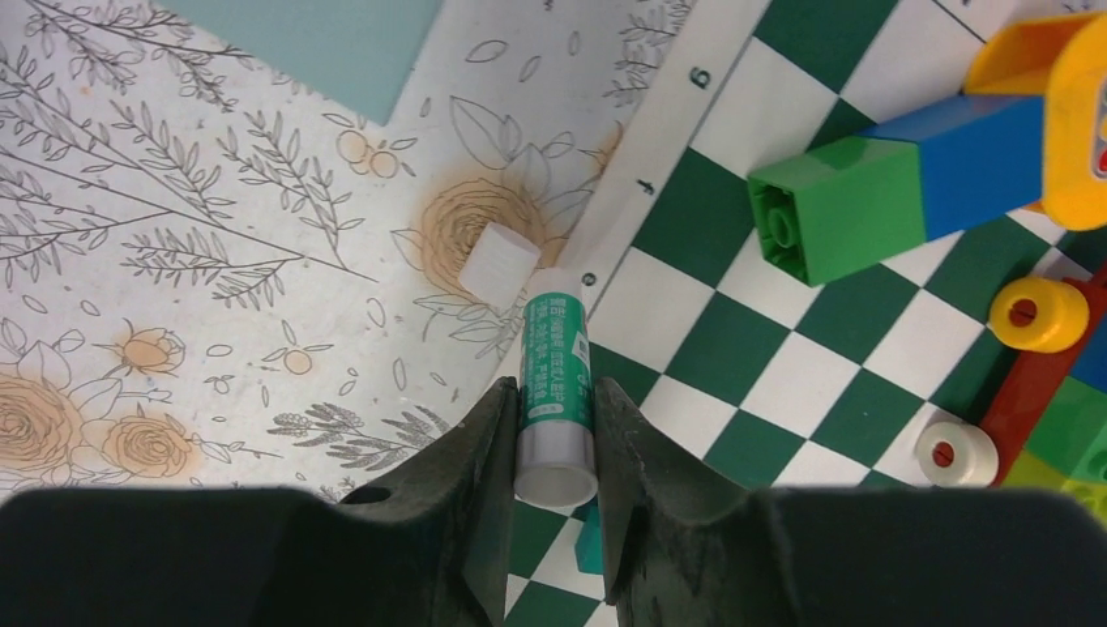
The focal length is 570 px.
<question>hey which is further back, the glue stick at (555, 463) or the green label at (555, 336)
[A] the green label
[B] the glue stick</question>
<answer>A</answer>
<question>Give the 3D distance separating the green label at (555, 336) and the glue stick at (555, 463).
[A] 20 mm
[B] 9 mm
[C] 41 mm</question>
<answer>C</answer>
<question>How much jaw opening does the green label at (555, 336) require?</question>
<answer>17 mm</answer>
